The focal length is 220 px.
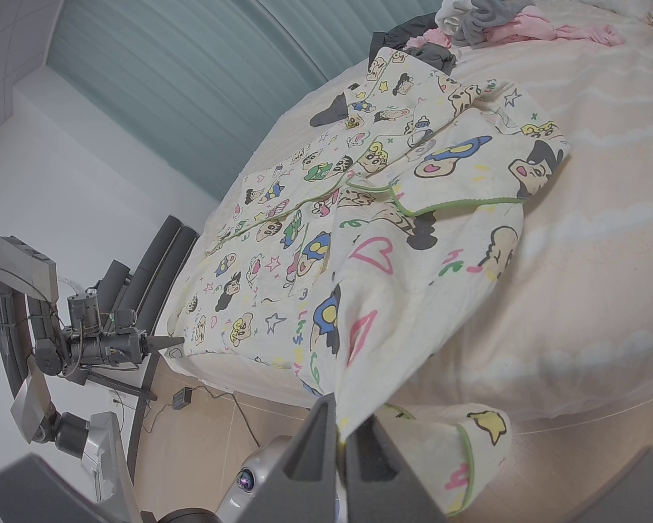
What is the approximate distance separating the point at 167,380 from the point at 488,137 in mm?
2066

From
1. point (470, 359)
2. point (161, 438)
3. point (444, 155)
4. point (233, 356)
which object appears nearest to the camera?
point (470, 359)

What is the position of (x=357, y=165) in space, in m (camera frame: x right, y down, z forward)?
(0.037, -0.117, 0.259)

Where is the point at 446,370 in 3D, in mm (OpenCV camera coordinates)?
(70, 62, 109)

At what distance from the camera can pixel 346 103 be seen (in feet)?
1.392

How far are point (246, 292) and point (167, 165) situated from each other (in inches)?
96.18

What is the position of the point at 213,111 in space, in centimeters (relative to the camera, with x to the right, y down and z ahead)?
(-92.0, -122.6, 151.4)

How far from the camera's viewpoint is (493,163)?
0.350 ft

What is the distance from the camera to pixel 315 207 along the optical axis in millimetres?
276

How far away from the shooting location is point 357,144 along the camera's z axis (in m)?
0.314

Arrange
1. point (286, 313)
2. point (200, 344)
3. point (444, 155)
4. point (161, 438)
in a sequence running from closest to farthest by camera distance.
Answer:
1. point (444, 155)
2. point (286, 313)
3. point (200, 344)
4. point (161, 438)

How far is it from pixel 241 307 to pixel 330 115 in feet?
1.602

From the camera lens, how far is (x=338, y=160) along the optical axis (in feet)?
1.076

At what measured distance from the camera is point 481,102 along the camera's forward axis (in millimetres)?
191

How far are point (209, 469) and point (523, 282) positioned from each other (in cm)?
121.9

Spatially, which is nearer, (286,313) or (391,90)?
(286,313)

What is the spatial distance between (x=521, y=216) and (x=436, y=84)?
0.930ft

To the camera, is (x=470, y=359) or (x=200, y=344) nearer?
(x=470, y=359)

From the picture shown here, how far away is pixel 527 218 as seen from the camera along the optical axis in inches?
3.99

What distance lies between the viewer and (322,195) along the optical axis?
272 millimetres

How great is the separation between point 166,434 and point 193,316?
1454 millimetres

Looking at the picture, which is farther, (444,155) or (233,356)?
(233,356)

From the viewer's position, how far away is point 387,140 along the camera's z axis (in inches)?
10.15
